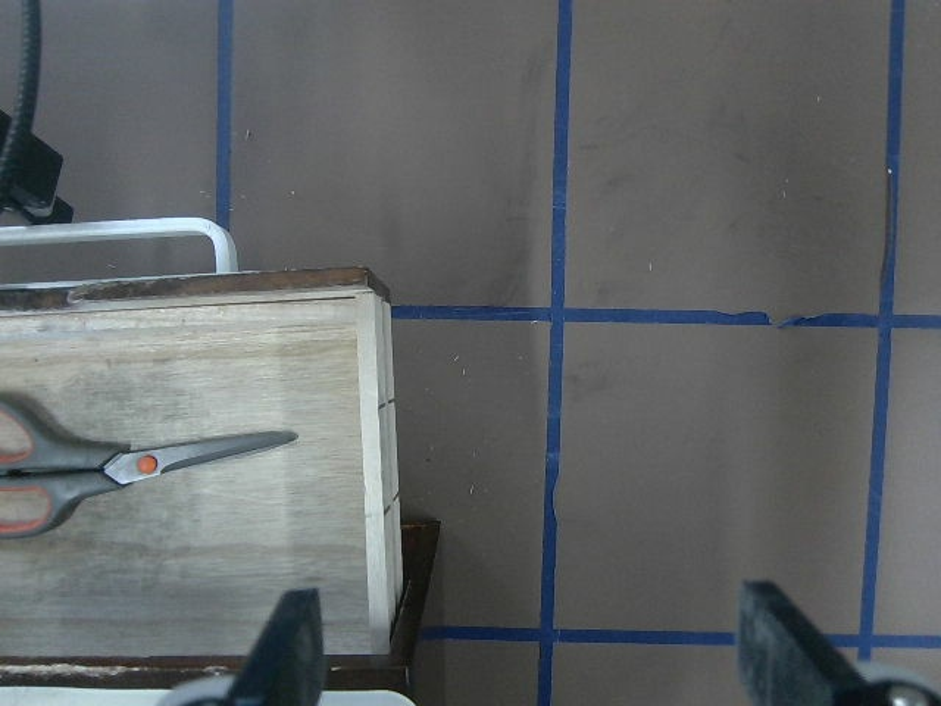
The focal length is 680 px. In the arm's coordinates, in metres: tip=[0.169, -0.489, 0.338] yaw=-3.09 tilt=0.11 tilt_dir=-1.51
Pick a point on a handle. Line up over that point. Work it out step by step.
Handle: at (37, 503)
Spot straight below the gripper: (495, 437)
Gap right in the image ≈ -0.260 m
Gap up in the image ≈ -0.017 m
Image right, in the arm's axes = (cos(yaw), sin(yaw)) = (cos(-3.09), sin(-3.09)) = (-0.999, -0.052)
Image up, in the arm's axes = (-sin(yaw), cos(yaw)) = (0.052, -0.999)
Move = gap right · image right + gap up · image up = -0.260 · (-0.999, -0.052) + (-0.017) · (0.052, -0.999) = (0.259, 0.031) m
Goal = tip + move = (0.169, -0.489) + (0.259, 0.031) = (0.428, -0.458) m
Length of the move = √(0.259² + 0.031²) = 0.261 m
Lined up before moving (within 0.02 m)? 0.261 ≥ 0.02, so no
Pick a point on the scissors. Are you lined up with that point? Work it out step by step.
Scissors: at (53, 469)
Spot straight below the gripper: (495, 437)
Gap right in the image ≈ -0.248 m
Gap up in the image ≈ 0.003 m
Image right, in the arm's axes = (cos(yaw), sin(yaw)) = (cos(-3.09), sin(-3.09)) = (-0.999, -0.052)
Image up, in the arm's axes = (-sin(yaw), cos(yaw)) = (0.052, -0.999)
Move = gap right · image right + gap up · image up = -0.248 · (-0.999, -0.052) + 0.003 · (0.052, -0.999) = (0.248, 0.010) m
Goal = tip + move = (0.169, -0.489) + (0.248, 0.010) = (0.417, -0.479) m
Length of the move = √(0.248² + 0.010²) = 0.248 m
Lined up (within 0.02 m)? 0.248 ≥ 0.02, so no
